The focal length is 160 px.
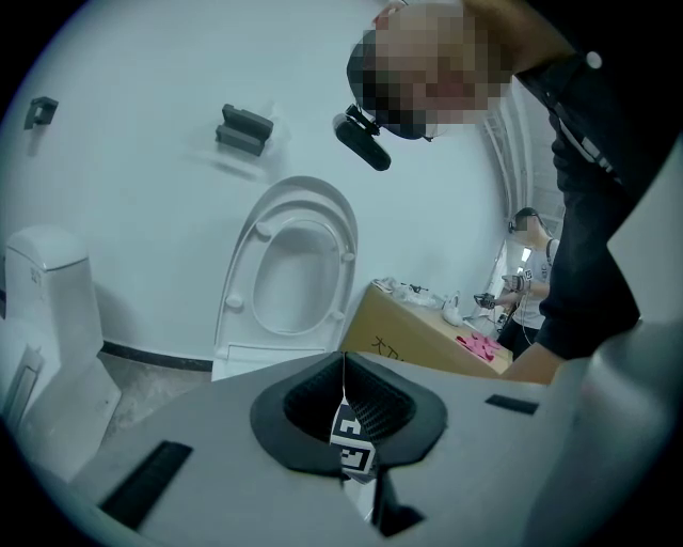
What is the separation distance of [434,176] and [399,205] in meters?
0.40

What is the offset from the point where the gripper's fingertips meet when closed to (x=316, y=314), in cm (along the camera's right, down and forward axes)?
(-9.4, 8.8, 40.2)

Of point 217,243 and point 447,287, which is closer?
point 217,243

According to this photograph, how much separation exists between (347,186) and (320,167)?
0.524ft

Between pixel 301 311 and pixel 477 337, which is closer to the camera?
pixel 301 311

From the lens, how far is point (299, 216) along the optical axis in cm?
44.6

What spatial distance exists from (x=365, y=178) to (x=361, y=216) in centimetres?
19.6

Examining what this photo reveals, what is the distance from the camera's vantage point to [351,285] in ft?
1.82

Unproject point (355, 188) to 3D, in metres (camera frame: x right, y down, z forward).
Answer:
(0.066, -0.418, 0.755)

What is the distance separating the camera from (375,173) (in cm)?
76.3

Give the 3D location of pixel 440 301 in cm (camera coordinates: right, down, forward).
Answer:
(89.9, 27.9, 134.2)

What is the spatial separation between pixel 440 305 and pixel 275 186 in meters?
1.48

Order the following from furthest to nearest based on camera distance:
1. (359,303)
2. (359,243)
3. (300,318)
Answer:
(359,303), (359,243), (300,318)

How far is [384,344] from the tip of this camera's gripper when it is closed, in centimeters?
85.6

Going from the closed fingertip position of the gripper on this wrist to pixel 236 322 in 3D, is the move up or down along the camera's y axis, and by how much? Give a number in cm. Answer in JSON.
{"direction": "down", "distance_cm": 8.5}

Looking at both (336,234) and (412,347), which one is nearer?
(336,234)

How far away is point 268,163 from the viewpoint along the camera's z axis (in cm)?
54.3

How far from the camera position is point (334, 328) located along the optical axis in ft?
1.76

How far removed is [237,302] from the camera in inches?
14.51

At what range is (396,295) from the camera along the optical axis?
1007 millimetres

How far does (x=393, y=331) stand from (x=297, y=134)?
3.456 feet

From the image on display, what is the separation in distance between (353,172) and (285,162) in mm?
326

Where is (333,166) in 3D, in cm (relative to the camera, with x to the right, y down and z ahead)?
(-4.3, -48.5, 66.1)

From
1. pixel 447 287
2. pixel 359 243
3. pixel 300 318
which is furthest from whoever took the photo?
pixel 447 287

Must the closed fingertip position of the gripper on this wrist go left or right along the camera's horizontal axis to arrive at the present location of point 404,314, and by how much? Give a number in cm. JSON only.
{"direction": "right", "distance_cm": 31.8}

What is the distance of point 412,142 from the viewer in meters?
0.76

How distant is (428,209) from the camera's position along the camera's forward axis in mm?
1048
